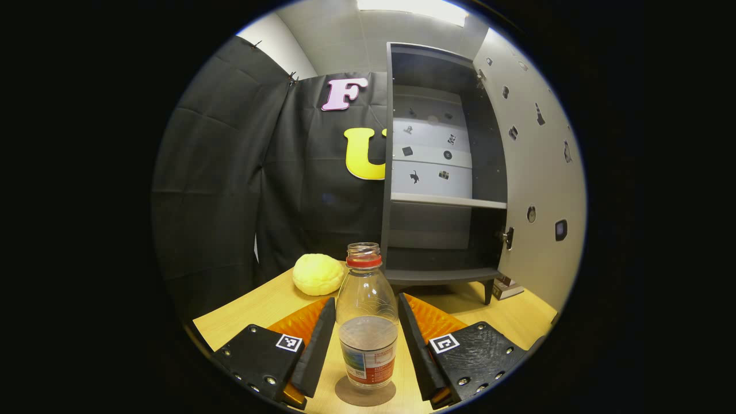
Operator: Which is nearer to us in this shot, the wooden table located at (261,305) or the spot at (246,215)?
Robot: wooden table located at (261,305)
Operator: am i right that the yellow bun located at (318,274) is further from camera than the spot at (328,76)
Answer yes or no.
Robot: No
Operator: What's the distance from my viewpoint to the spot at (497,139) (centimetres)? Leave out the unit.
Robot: 43.3
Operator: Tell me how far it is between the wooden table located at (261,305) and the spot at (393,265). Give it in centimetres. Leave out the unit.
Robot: 40.2
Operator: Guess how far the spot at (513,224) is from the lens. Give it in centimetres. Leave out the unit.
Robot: 35.1
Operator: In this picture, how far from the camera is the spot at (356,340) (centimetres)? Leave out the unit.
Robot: 10.8
